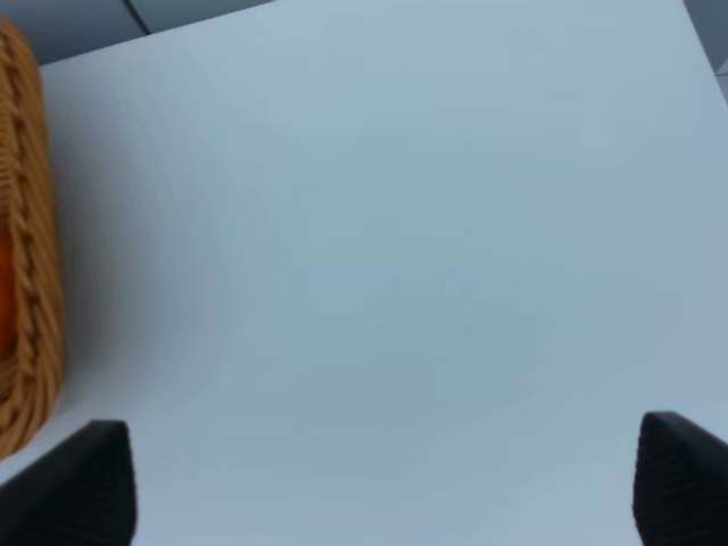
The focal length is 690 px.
distance from the surface at (636, 360) to the surface at (114, 35): 342mm.
deeper of the surface at (114, 35) and the tan basket at (30, 263): The surface at (114, 35).
the surface at (198, 195) to the tan basket at (30, 263) dist: 97mm.
distance from the surface at (382, 526) to the surface at (200, 43): 267mm.
3D dist the surface at (203, 464) to the surface at (361, 32): 238mm.
the surface at (361, 32) camera range: 379mm.
the surface at (636, 360) camera range: 331mm.
the surface at (382, 526) camera distance: 316mm.
